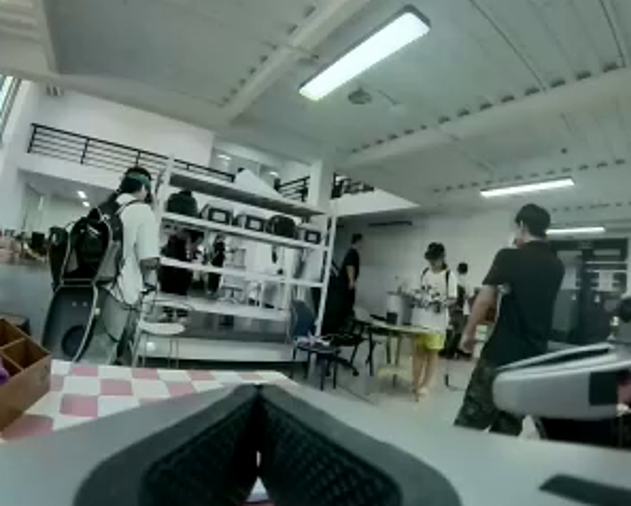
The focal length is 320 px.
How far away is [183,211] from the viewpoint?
110.93 inches

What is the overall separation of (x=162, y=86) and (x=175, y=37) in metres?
0.894

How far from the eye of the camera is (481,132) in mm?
3072

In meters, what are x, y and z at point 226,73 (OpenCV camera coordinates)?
(-0.822, -1.750, 2.742)

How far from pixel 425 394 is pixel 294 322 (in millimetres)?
1701

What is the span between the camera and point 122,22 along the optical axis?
6.376ft

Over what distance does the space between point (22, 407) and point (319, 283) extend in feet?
11.040

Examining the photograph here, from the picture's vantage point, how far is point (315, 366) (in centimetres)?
376.2

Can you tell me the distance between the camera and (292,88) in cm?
296.3

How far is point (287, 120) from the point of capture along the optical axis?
363.7 cm

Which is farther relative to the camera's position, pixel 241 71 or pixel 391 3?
pixel 241 71

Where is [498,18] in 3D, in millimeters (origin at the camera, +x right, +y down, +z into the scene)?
(1310, -1545, 1773)

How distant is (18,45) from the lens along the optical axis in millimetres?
1936

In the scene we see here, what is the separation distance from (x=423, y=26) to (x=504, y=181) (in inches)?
150.79

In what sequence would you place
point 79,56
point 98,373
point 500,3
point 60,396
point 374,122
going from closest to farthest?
point 60,396 < point 98,373 < point 500,3 < point 79,56 < point 374,122

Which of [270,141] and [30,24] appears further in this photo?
[270,141]

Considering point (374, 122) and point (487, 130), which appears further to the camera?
point (374, 122)

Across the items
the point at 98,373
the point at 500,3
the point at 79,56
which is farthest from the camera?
the point at 79,56

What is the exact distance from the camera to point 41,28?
1.608 m

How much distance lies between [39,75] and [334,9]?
9.500 ft

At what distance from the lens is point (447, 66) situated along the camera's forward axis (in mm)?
2392

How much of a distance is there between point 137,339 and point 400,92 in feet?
10.821

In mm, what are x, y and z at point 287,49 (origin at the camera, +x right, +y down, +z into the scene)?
(-169, -1572, 2207)
